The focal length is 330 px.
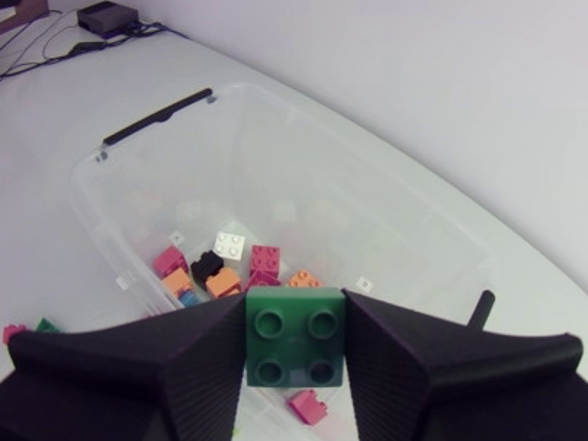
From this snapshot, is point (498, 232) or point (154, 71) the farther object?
point (154, 71)

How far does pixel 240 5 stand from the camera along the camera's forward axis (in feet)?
1.888

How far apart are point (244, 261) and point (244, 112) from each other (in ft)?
0.553

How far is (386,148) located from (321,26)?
24.8cm

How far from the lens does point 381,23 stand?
0.443 m

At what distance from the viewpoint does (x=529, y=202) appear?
1.472 ft

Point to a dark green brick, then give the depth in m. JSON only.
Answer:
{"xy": [298, 337], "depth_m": 0.094}

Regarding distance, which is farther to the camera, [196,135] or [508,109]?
[508,109]

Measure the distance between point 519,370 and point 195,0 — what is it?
851mm

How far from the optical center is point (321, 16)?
0.495 meters

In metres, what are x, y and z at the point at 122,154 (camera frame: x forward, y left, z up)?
(0.228, 0.133, 0.050)

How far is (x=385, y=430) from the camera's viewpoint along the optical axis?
0.190ft

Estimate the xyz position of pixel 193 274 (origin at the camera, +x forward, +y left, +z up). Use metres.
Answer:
(0.330, 0.104, -0.057)

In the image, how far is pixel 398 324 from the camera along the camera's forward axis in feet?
0.214

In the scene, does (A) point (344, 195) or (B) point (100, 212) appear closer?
(B) point (100, 212)

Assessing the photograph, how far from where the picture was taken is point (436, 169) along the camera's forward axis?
0.537 meters

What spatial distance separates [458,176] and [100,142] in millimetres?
602

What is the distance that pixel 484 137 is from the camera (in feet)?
1.466
